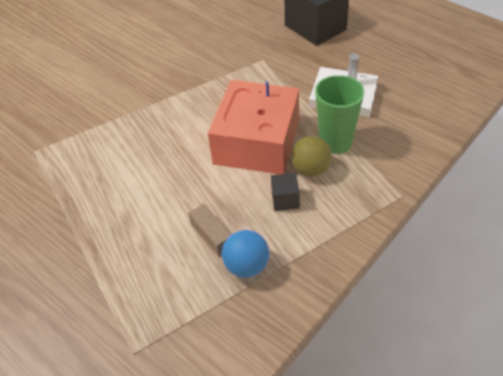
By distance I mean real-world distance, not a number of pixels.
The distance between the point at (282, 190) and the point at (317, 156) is 3 inches.
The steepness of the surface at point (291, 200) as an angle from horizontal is 89°.
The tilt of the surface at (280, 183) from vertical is 90°.
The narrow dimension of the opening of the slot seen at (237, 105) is 1 inch.
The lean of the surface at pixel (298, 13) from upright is 0°.
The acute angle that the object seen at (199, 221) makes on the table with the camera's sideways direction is 54°.
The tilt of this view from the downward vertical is 40°.
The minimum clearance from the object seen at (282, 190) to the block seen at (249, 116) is 1 inch.
